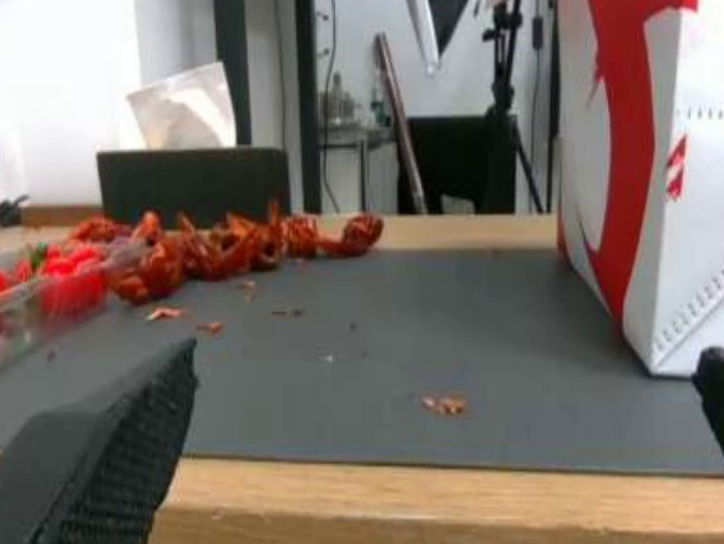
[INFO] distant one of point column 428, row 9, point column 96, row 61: point column 428, row 9
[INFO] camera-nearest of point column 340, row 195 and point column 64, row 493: point column 64, row 493
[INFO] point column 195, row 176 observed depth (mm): 792
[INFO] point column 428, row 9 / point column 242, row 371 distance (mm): 1101
